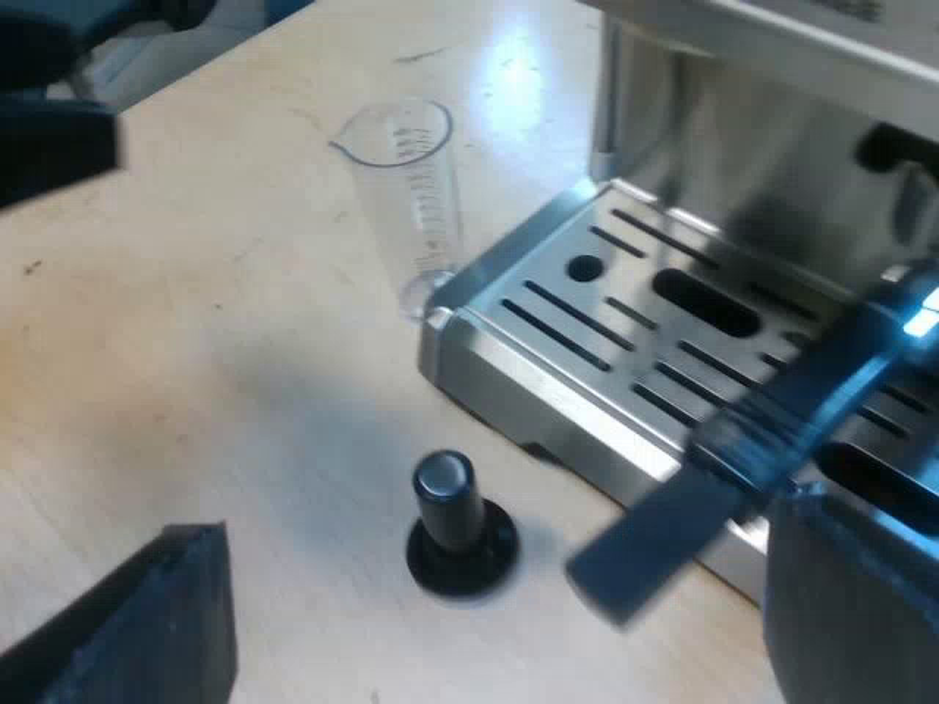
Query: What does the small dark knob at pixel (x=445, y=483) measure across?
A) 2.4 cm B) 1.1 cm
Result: A) 2.4 cm
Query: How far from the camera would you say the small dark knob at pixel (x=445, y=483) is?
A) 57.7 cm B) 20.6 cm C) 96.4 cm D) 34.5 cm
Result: D) 34.5 cm
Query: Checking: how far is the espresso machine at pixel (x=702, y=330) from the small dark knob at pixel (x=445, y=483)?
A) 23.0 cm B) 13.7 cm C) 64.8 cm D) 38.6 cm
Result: B) 13.7 cm
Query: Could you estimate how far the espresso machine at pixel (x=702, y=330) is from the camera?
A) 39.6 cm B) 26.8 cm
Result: A) 39.6 cm
